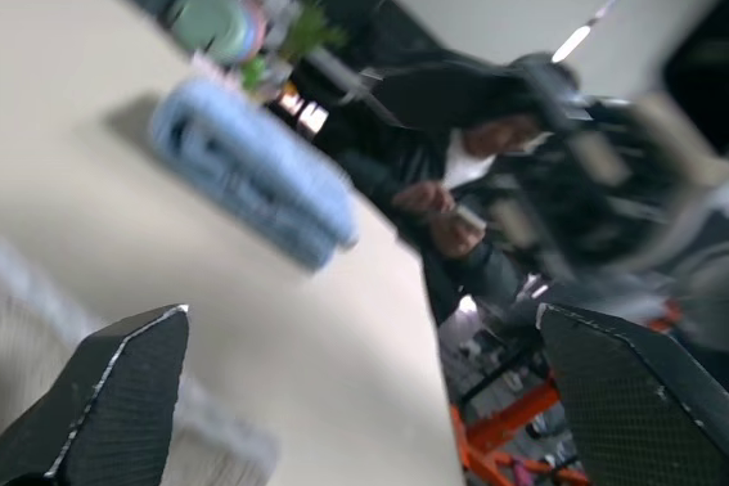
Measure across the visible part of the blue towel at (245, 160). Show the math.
Physical size ≈ 15.9 cm
Endpoints: (165, 102), (355, 239)
Apparent size = √((355 − 165)² + (239 − 102)²) = 234 px
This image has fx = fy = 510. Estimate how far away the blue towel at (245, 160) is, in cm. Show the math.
Depth = focal length × physical size / apparent size = 510 × 15.9 / 234 = 34.7 cm
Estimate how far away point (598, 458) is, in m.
0.08
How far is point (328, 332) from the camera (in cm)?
31.4
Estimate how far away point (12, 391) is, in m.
0.14
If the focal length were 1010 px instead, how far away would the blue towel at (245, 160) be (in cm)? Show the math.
Depth = focal length × physical size / apparent size = 1010 × 15.9 / 234 = 68.6 cm
